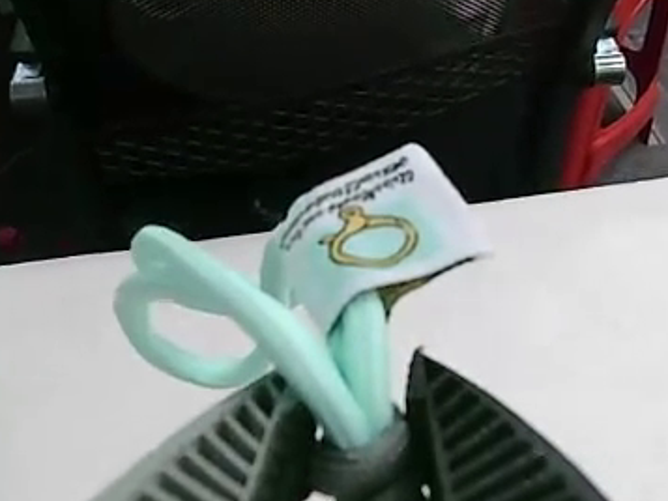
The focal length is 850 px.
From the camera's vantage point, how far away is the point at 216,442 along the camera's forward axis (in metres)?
0.107

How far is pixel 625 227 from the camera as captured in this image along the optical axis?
0.424 m

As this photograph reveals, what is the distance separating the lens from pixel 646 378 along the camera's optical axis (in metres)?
0.376

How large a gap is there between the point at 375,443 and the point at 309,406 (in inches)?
0.45

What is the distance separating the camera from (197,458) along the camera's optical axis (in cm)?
10.4

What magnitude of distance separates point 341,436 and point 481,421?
0.021 m

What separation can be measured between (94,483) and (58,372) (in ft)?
0.172

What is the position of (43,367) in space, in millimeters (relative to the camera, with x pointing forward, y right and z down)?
(373, -125, 50)

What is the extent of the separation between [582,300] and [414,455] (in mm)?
290

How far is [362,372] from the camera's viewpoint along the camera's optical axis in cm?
12.6

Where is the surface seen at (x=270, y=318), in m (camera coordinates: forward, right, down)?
(0.126, -0.009, 0.010)

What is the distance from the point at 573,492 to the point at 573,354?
0.950 feet

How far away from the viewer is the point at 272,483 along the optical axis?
4.26 inches

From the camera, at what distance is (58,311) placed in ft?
1.274

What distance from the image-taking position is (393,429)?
0.129 meters

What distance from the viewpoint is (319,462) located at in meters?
0.126

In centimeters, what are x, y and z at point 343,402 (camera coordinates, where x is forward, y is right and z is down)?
(12.4, 0.1, 2.2)
